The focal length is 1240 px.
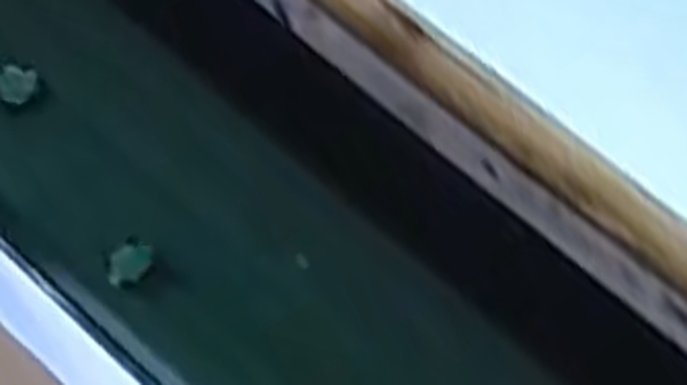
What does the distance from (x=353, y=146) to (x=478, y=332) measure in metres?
0.13

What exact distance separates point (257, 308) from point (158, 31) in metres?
0.19

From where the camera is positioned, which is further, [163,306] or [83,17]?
[83,17]

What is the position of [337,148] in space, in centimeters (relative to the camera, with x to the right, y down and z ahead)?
(-0.4, -2.5, 72.6)

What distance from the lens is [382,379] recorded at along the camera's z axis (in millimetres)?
712

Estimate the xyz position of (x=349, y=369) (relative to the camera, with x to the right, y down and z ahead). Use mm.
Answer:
(4, 102, 708)

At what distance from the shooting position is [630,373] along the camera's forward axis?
2.369 feet

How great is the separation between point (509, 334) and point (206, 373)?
178 mm

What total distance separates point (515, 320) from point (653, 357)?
82 millimetres

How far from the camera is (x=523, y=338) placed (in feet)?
2.38

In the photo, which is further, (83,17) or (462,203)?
(83,17)

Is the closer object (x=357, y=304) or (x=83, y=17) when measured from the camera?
(x=357, y=304)

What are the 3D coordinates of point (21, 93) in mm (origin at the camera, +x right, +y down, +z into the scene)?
(-195, -60, 747)

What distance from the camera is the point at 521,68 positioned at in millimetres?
268

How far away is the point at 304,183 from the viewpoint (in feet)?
2.38

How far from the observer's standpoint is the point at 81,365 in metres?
0.66

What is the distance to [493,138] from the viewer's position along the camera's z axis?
0.844 feet

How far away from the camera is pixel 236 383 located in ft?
2.28

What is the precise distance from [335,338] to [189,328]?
3.29 inches

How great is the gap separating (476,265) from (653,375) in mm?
122

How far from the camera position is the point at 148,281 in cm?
70.0
